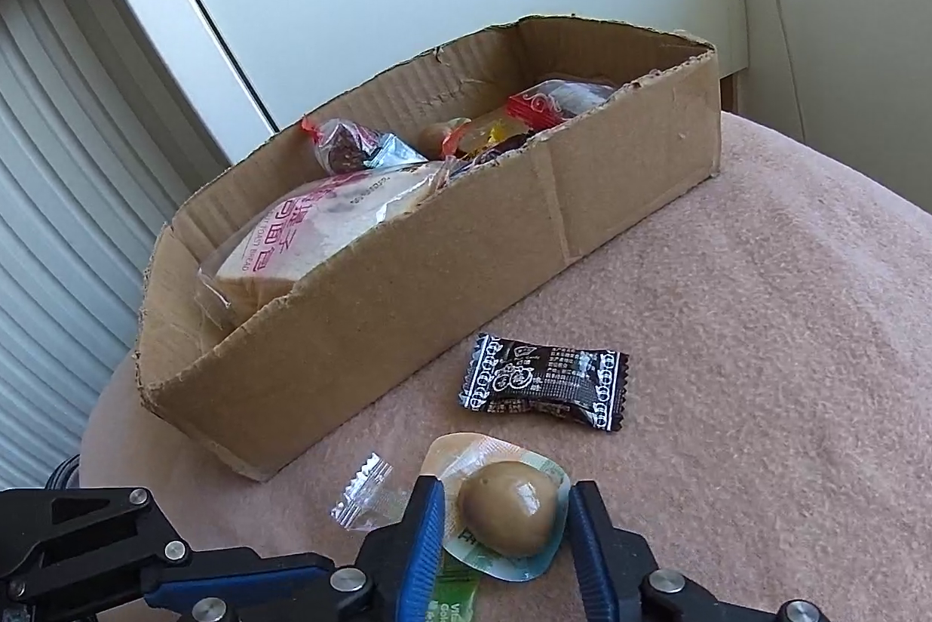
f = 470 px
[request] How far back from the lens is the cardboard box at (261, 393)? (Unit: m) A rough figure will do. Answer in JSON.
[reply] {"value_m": 0.13}
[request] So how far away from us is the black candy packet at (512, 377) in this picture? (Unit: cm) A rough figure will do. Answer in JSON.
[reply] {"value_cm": 15}
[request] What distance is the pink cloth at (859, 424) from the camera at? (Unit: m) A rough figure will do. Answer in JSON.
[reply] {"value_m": 0.11}
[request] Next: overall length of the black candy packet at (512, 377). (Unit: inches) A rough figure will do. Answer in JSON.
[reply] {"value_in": 2}
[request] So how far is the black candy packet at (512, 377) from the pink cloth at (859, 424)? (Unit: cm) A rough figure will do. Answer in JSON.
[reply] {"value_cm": 11}
